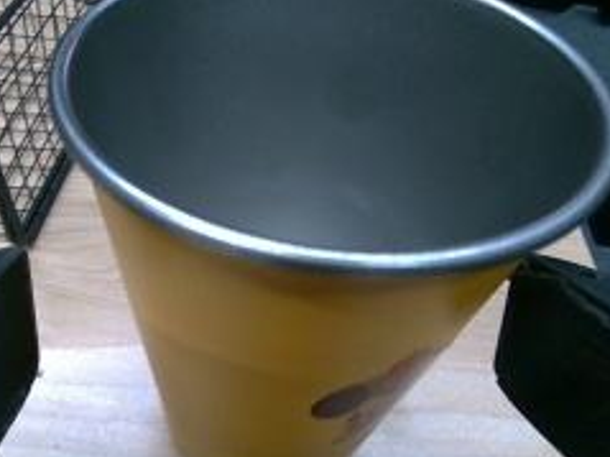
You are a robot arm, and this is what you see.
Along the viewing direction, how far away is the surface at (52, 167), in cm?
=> 22.2
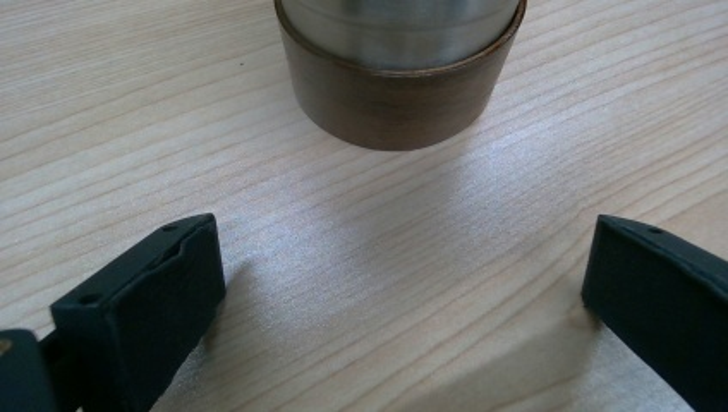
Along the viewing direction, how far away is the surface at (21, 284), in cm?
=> 9.9
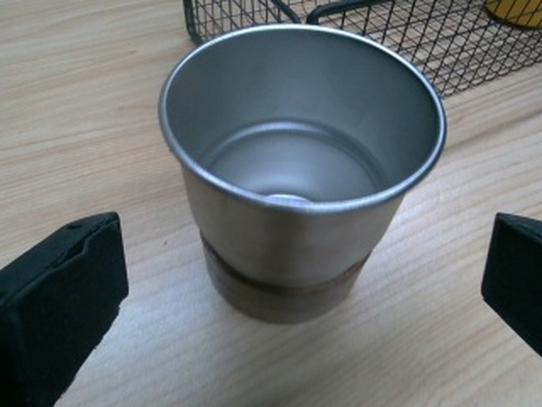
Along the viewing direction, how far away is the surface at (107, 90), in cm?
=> 23.2
